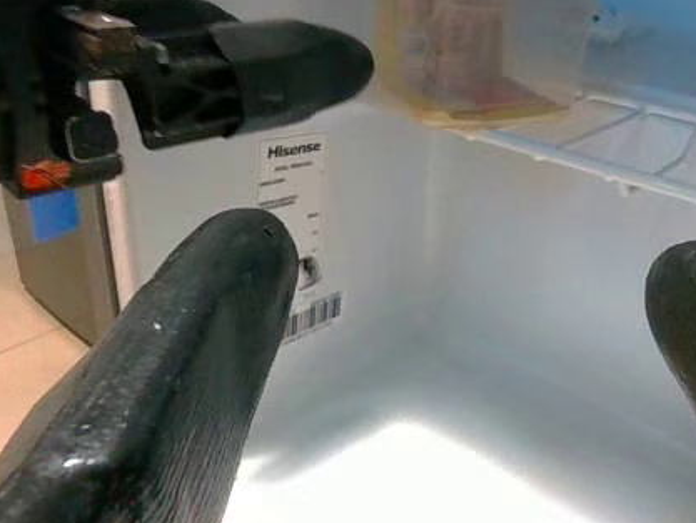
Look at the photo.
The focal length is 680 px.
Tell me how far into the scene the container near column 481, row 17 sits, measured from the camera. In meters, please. 0.238 m
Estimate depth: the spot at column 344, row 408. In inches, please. 15.3 in
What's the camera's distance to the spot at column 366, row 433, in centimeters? 37.2 cm
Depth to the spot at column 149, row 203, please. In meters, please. 0.286 m
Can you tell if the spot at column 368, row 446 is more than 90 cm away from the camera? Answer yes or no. no
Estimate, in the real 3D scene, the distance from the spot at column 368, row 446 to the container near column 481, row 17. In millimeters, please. 228 mm
